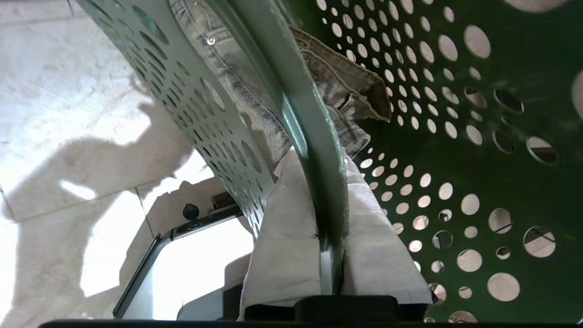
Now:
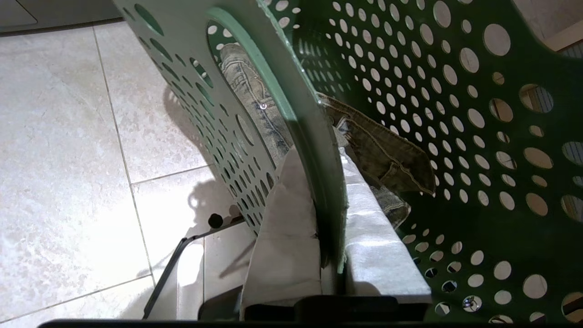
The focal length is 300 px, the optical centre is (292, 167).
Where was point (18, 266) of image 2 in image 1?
out of view
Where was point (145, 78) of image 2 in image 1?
[62, 15]
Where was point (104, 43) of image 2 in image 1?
out of view
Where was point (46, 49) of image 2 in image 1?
out of view
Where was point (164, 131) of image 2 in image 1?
[96, 85]
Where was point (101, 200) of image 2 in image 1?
[21, 169]
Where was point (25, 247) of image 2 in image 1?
out of view
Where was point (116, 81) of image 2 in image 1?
[20, 16]
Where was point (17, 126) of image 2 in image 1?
out of view
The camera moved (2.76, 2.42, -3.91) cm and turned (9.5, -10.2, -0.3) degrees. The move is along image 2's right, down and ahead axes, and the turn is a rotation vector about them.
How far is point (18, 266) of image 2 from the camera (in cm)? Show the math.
Match in image 1: out of view, so can't triangulate
Estimated depth ≈ 58.5 cm
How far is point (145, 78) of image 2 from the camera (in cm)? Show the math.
Match in image 1: (62, 15)
Lens distortion: small
Without the rotation = (62, 15) rotated by (-9.5, 10.2, 0.3) degrees = (149, 84)
Disparity in y = 84 - 78 = 6 px, too small to triangulate
Estimated depth ≈ 69.6 cm
